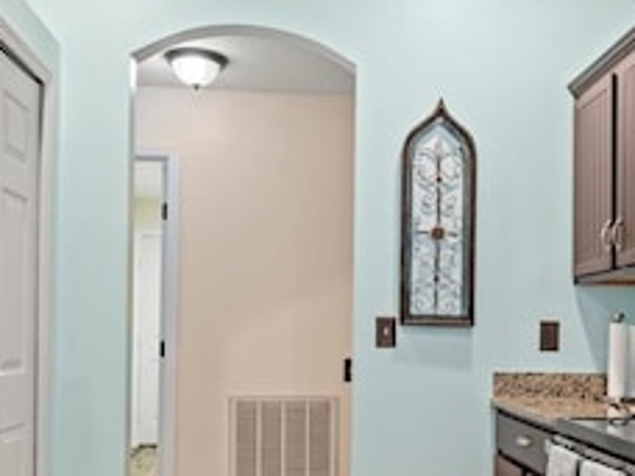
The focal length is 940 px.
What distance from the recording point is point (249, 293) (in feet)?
17.3

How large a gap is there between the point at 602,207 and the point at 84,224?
1.98 m

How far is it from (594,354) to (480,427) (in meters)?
0.56

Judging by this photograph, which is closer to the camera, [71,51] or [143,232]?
[71,51]

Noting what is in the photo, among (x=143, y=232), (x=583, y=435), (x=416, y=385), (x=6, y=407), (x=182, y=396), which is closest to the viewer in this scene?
(x=583, y=435)

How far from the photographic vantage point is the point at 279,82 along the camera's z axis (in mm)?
5225

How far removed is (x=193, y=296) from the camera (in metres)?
5.24

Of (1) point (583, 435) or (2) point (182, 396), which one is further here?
(2) point (182, 396)

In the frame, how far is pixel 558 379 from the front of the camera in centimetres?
375

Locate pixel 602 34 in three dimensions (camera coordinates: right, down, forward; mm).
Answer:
(1184, -822, 3960)

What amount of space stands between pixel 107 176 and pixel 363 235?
3.38 ft

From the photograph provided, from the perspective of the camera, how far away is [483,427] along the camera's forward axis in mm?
3722

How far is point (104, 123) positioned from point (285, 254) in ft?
5.62

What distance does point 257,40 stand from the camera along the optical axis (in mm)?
4423

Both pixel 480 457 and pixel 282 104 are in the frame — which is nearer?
pixel 480 457

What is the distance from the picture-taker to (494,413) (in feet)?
12.1

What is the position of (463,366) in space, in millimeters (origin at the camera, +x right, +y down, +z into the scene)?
(599, 527, 3756)

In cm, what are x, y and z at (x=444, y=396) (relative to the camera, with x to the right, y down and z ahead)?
(52, 65, 374)

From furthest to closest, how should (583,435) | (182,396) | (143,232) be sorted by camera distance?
(143,232) > (182,396) > (583,435)

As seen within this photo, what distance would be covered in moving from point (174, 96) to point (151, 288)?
365 cm

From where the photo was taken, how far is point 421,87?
3889mm

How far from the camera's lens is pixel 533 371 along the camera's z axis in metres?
3.76

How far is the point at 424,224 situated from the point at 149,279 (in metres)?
5.35
